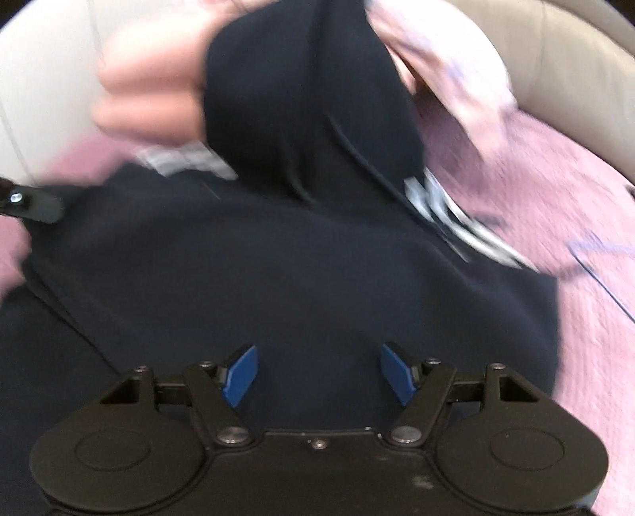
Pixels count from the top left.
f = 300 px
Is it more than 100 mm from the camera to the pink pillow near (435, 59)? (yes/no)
Yes.
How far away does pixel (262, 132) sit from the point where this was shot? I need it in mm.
The camera sees pixel (262, 132) at a depth of 285 mm.
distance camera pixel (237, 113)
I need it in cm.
The z-distance from the camera to pixel (237, 113) is 27.8 cm.
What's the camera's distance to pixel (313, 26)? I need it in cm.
Pixel (313, 26) is at a depth of 24.4 cm.
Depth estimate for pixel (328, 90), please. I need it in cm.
Along the camera's viewing axis, pixel (328, 90) is 25.4 cm out.
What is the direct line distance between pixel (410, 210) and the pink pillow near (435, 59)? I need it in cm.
Between pixel (410, 210) and the pink pillow near (435, 59), the distance is 21.2 cm.
